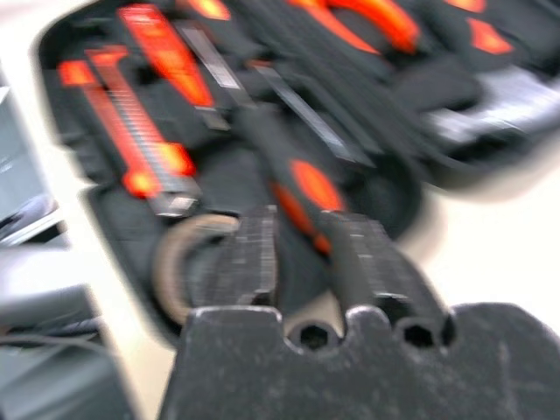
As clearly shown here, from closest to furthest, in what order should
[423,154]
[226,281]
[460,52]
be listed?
1. [226,281]
2. [423,154]
3. [460,52]

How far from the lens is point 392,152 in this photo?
0.17 meters

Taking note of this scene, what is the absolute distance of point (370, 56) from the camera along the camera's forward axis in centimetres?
19.8

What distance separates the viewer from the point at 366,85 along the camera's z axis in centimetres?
18.5

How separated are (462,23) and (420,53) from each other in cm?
3.1

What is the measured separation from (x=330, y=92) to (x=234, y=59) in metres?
0.06

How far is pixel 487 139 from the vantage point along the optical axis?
0.17 metres

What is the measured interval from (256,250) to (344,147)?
0.368 ft

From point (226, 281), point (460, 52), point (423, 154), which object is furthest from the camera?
point (460, 52)

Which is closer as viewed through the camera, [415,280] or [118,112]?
[415,280]

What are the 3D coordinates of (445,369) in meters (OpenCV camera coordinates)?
(0.024, 0.023, 0.049)

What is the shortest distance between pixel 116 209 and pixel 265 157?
0.252 ft

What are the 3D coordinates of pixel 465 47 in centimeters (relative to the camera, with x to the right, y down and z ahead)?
(10.5, -9.1, 19.4)

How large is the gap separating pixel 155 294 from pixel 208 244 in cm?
3.2

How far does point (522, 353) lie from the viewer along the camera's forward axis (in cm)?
5.1

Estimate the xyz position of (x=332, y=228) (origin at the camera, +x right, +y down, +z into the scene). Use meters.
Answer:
(0.014, 0.005, 0.091)

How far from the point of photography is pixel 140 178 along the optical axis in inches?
6.82

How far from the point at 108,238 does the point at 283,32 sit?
0.501ft

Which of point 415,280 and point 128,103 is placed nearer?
point 415,280

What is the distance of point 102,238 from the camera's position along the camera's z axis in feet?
0.52

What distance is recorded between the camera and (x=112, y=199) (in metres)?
0.17

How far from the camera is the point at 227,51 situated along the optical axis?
0.698 ft

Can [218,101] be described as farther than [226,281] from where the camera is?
Yes
